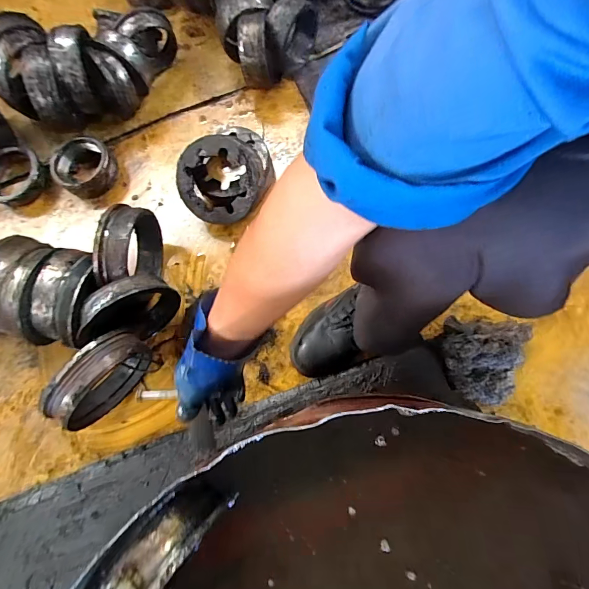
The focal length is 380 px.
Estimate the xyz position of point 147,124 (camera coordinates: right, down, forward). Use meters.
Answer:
(-0.346, -0.399, 0.896)

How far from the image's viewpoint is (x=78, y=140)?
83.5 cm

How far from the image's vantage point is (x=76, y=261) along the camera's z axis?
2.135 feet

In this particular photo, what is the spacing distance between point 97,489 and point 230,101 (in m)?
0.856

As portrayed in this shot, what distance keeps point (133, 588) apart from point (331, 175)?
331mm

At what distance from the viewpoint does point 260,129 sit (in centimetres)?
88.4

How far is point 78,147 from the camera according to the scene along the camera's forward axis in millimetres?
842

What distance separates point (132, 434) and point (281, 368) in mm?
302

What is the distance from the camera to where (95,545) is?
647mm

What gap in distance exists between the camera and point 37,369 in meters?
0.761

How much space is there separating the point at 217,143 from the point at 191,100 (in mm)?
282

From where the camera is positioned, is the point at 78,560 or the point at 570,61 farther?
the point at 78,560

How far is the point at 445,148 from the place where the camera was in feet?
0.614

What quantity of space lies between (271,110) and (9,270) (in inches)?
24.61

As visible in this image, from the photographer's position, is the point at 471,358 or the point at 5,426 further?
the point at 5,426

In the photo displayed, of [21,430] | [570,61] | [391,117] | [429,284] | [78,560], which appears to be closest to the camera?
[570,61]

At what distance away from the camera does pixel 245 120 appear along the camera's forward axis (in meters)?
0.891

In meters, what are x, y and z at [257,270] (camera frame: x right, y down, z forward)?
(-0.031, -0.020, 0.321)

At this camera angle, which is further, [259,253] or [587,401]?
[587,401]

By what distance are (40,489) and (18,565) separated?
0.374ft

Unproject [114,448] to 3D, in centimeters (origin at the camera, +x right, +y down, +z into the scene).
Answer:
(-33.4, 28.5, 70.6)

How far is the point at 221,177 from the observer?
86.9 centimetres

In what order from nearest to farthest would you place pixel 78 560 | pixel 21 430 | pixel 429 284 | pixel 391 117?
pixel 391 117 < pixel 429 284 < pixel 78 560 < pixel 21 430
